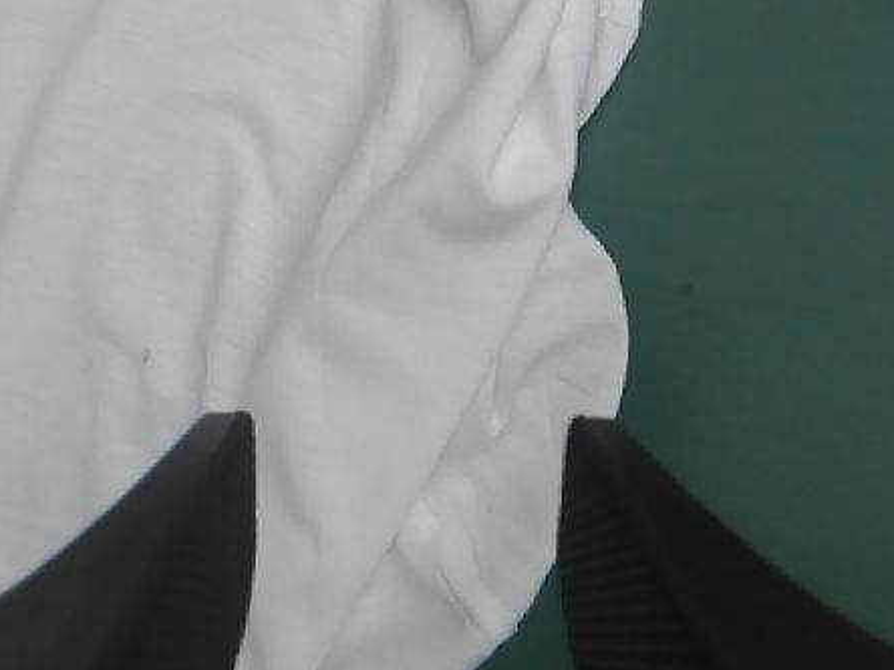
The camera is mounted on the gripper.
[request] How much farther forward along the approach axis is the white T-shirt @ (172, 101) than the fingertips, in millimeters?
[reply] The remaining forward travel before the fingers are even with the white T-shirt @ (172, 101) is 222 millimeters.
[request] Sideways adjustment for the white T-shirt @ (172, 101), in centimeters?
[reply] Laterally, the white T-shirt @ (172, 101) lies away from the gripper tips by 7.7 centimeters left.
